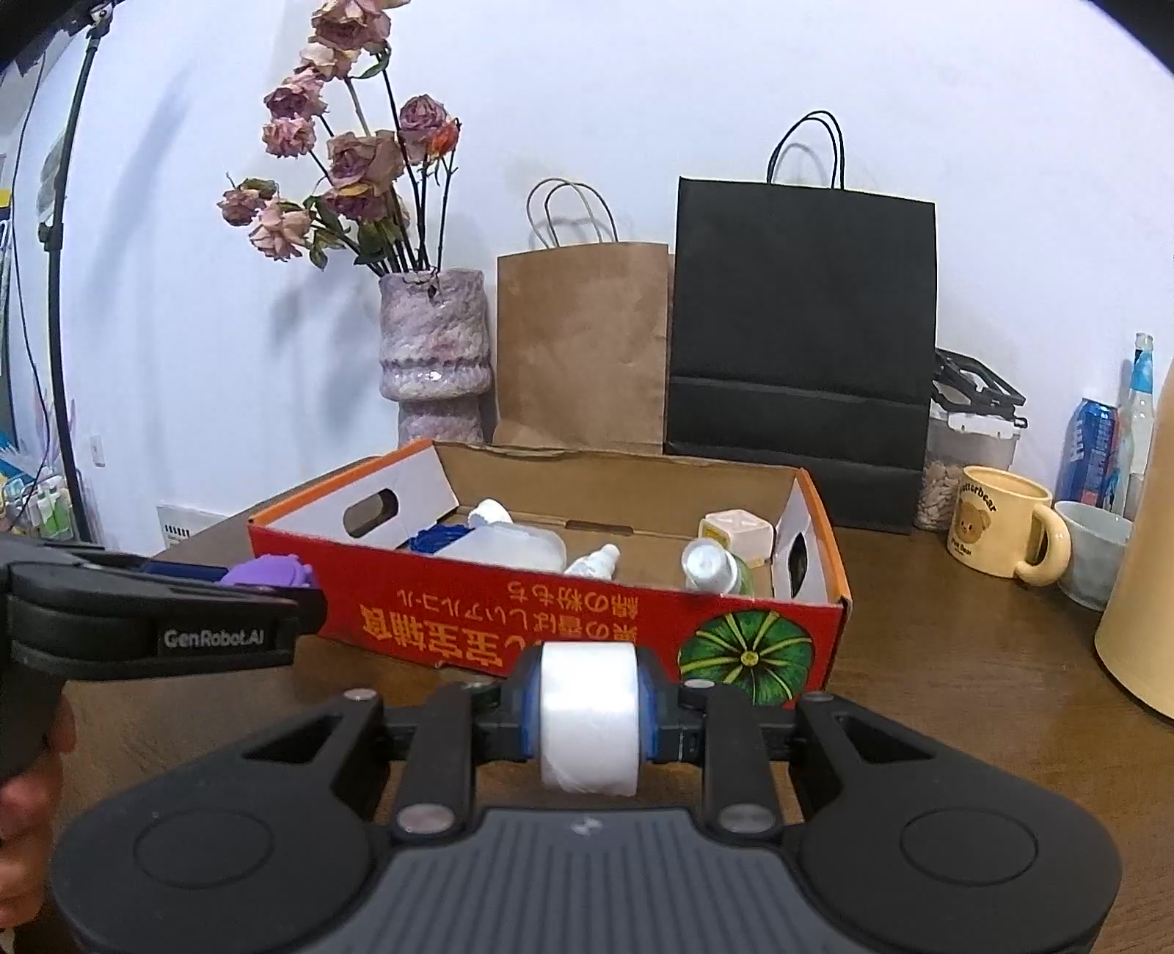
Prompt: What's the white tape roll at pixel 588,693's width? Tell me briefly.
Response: Roughly 19 mm.

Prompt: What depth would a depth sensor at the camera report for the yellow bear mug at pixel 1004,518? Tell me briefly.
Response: 367 mm.

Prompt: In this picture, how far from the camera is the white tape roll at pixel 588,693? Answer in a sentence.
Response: The depth is 102 mm.

